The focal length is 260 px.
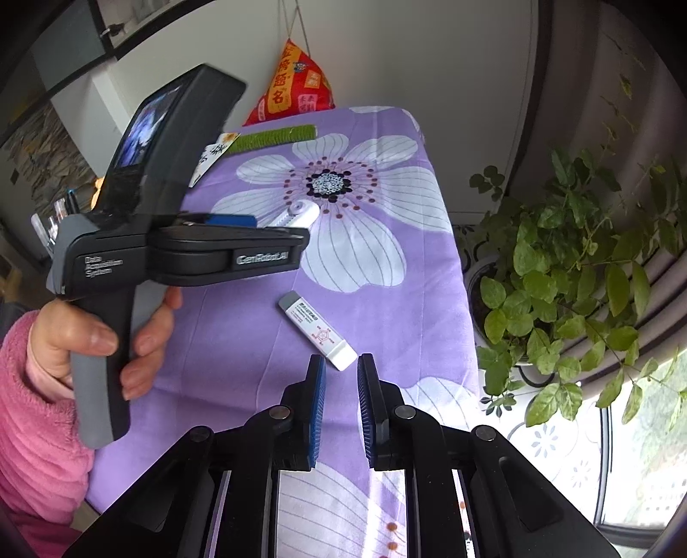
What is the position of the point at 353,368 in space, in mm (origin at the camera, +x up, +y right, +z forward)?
(-47, 8, 162)

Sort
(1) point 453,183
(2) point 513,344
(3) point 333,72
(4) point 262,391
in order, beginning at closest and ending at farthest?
(4) point 262,391 < (2) point 513,344 < (3) point 333,72 < (1) point 453,183

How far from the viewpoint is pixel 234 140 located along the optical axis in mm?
300

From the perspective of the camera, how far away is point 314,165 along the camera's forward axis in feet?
0.911

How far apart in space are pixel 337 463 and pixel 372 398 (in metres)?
0.079

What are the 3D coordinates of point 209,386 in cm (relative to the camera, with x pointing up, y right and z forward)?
(-6.8, -9.6, 16.8)

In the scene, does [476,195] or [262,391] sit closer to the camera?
[262,391]

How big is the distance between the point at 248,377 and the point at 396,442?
0.413 ft

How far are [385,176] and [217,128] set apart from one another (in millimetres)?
196

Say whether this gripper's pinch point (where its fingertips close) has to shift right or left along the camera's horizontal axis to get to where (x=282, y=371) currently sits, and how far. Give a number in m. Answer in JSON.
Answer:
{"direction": "left", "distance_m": 0.040}

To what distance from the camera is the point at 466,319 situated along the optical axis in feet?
0.545

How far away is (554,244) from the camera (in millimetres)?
296

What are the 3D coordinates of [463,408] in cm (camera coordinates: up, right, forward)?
(-6.9, 7.4, 13.7)

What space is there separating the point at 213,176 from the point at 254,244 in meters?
0.273

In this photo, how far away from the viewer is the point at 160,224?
3.34 inches

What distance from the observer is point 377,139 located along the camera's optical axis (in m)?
0.290

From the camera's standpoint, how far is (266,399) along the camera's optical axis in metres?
0.158

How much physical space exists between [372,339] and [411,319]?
0.030m

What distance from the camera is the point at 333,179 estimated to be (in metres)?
0.259

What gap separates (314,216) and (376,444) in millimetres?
194

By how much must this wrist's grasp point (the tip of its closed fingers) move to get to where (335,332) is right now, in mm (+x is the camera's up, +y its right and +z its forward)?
(10, -5, 45)

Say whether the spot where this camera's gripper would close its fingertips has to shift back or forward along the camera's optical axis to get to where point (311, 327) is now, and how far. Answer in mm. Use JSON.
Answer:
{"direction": "forward", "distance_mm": 48}

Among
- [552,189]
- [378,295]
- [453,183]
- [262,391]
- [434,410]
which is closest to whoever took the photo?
[434,410]

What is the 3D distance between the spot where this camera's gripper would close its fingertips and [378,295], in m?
0.070

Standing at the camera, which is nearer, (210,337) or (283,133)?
(210,337)

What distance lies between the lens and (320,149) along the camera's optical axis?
293 mm

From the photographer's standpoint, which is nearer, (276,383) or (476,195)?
(276,383)
